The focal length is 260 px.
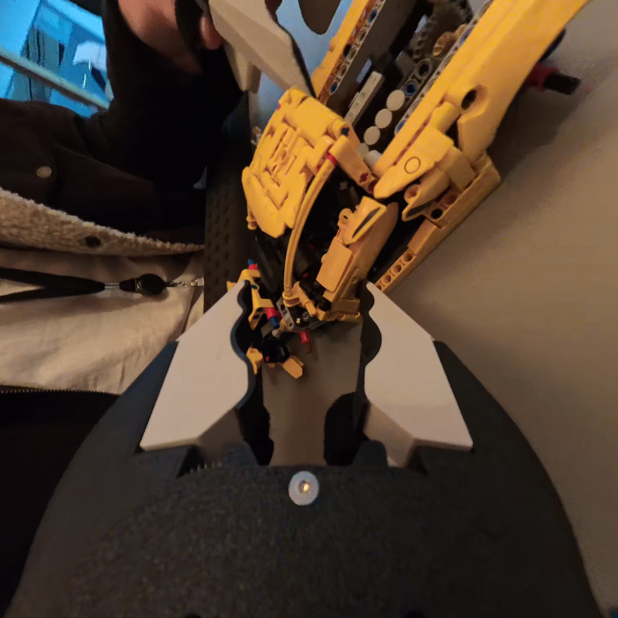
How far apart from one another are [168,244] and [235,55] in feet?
0.77

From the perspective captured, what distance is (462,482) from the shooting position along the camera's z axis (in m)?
0.05

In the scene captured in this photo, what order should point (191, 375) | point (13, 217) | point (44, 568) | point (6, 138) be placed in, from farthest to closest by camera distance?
point (6, 138) > point (13, 217) > point (191, 375) > point (44, 568)

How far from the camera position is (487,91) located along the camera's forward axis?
86 mm

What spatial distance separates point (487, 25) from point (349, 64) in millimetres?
72

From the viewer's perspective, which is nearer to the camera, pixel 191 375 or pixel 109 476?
pixel 109 476

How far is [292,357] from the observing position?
0.20 m

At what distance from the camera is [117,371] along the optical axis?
289 mm

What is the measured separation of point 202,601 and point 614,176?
16.3cm

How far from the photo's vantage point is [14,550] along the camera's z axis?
18.8 cm

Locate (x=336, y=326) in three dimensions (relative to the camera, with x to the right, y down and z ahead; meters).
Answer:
(0.019, 0.012, 0.181)

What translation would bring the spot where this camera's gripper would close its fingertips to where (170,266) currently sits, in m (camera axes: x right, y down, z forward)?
(-0.195, -0.045, 0.214)

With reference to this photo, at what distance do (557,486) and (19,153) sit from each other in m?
0.49

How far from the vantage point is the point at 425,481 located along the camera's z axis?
0.05m

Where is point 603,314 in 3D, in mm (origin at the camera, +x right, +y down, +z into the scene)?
(102, 2, 90)

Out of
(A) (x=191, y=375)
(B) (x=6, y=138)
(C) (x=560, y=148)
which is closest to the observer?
(A) (x=191, y=375)

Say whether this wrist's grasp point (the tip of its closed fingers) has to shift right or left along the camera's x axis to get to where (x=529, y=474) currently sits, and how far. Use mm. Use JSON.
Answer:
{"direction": "right", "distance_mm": 48}

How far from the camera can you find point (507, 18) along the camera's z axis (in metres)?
0.08

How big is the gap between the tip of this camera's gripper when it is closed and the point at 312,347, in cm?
6.2

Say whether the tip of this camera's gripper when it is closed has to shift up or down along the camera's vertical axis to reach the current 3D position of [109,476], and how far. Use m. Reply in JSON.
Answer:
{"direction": "down", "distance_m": 0.051}

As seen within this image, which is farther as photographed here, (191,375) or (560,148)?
(560,148)

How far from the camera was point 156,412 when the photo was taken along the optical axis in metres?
0.07

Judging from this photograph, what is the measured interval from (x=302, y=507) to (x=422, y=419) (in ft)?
0.12

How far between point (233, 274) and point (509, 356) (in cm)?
23.8

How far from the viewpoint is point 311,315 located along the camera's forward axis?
14.2 centimetres

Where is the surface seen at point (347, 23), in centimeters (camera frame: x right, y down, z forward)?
(2.0, -14.8, 13.4)

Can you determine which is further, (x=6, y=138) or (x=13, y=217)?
(x=6, y=138)
